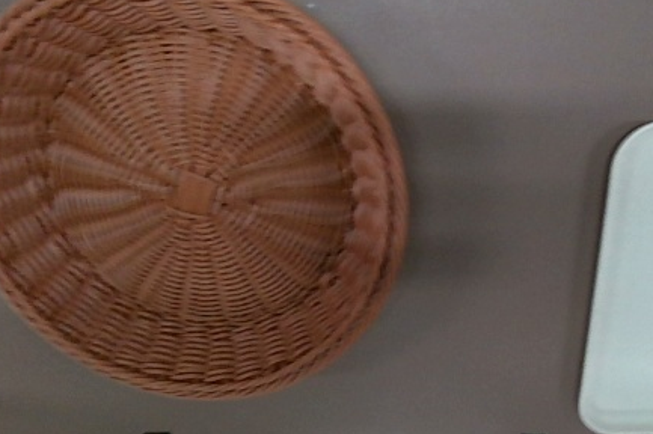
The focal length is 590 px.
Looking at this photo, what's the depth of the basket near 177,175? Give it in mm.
412 mm
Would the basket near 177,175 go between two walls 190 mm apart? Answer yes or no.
no
